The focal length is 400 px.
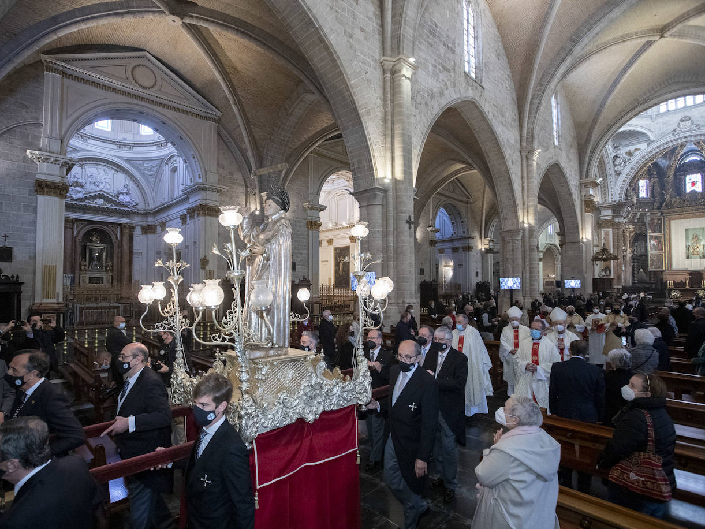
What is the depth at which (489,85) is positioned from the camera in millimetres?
16380

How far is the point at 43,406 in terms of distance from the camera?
279cm

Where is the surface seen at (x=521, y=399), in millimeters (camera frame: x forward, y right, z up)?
(2372, 1003, -799)

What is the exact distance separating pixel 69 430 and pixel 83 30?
15253mm

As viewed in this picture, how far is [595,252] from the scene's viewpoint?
26.4 m

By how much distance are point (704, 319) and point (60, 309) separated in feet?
54.4

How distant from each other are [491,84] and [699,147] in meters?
24.1

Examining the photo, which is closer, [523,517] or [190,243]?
[523,517]

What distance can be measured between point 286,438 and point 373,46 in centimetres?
1081

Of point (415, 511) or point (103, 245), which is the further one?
point (103, 245)

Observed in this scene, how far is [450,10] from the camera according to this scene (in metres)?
13.9

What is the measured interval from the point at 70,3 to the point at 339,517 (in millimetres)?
15312

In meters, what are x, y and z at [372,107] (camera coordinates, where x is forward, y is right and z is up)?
(10.79, 0.55, 4.24)

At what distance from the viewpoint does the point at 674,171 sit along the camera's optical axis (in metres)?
31.7

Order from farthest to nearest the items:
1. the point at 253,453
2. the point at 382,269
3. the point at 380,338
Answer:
1. the point at 382,269
2. the point at 380,338
3. the point at 253,453

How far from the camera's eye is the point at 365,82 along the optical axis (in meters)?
10.6

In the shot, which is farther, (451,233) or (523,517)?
(451,233)

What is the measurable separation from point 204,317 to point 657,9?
77.9 feet

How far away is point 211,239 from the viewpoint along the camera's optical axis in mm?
16867

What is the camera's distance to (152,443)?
3.10 m

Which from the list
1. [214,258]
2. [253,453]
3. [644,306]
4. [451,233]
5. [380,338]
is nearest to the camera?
[253,453]

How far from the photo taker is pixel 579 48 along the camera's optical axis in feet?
56.7

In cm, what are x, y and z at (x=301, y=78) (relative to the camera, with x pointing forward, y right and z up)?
(1357, -175, 634)
